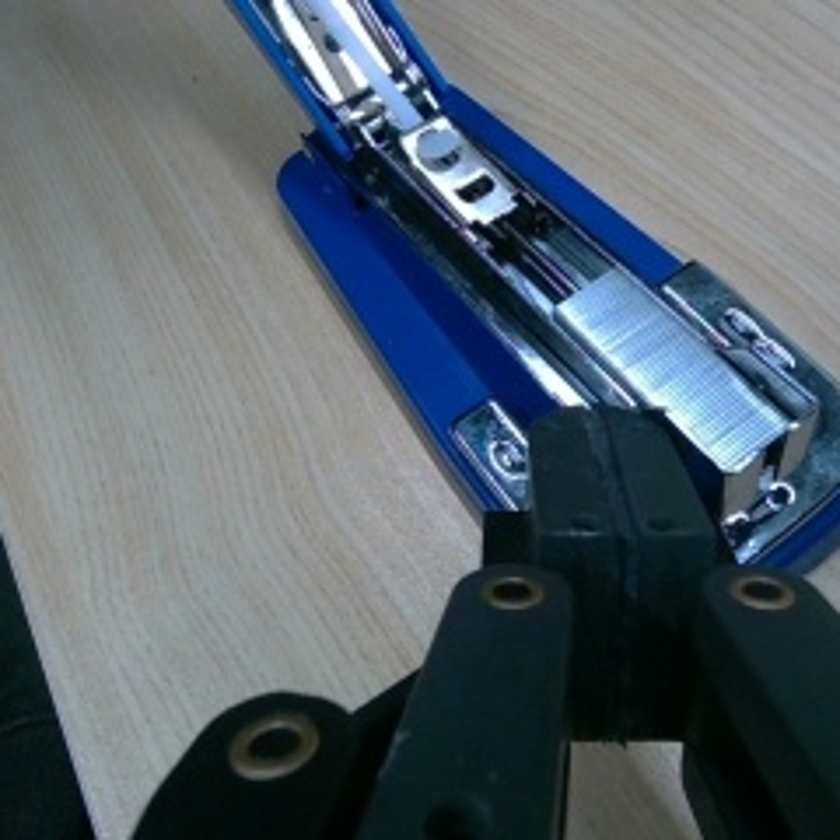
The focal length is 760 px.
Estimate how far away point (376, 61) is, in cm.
14.9
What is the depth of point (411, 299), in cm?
14.5
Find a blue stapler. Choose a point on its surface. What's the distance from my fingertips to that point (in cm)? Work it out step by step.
Where the fingertips would meet: at (583, 463), depth ≈ 11.2 cm
Blue stapler: at (526, 309), depth ≈ 12.5 cm
Forward = object depth - fingertip depth = 12.5 - 11.2 = 1.3 cm
Right of the fingertips ≈ -0.8 cm
Down from the fingertips ≈ -2.4 cm
Distance = sqrt(forward^2 + right^2 + down^2) = sqrt(1.3^2 + (-0.8)^2 + (-2.4)^2) = 2.8 cm
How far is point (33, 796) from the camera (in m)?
0.182
